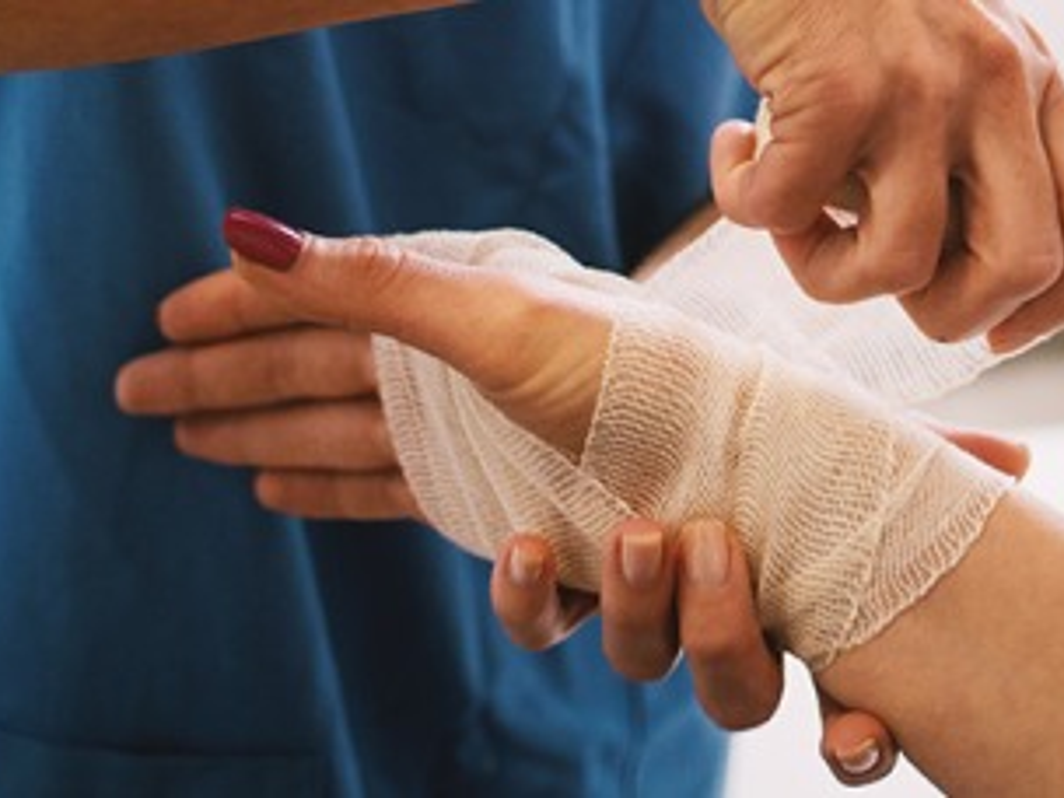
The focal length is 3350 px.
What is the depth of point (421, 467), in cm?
69.6
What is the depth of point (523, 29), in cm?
70.2
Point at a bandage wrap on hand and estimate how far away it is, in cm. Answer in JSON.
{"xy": [715, 435], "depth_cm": 68.2}
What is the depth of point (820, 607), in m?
0.686
